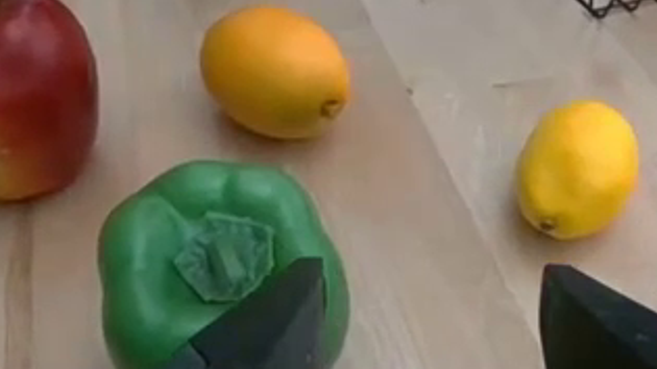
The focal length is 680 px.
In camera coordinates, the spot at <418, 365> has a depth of 0.257 meters.
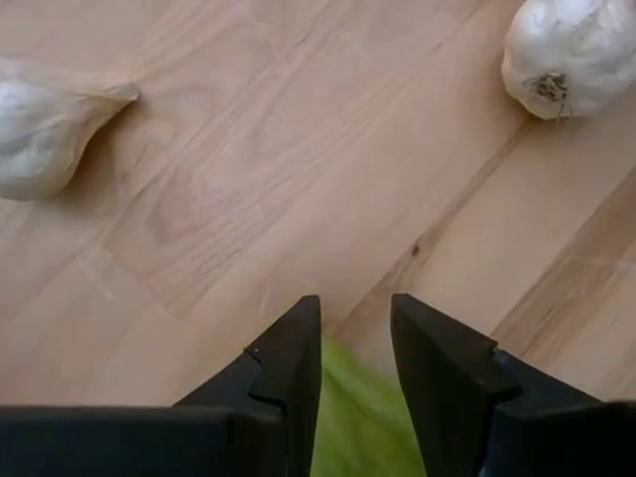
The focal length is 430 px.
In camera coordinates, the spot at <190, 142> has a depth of 0.170 meters.
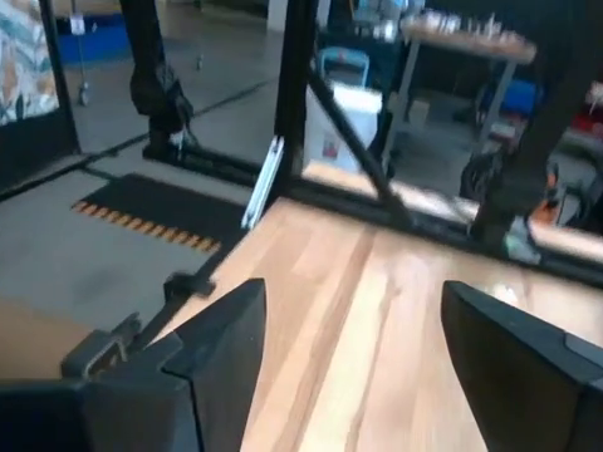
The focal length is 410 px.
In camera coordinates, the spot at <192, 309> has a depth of 0.481 meters.
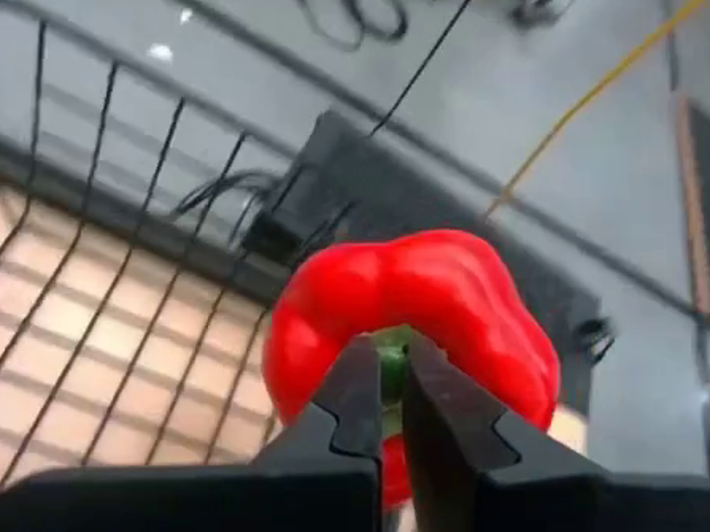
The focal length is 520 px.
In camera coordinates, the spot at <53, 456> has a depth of 0.241 meters.
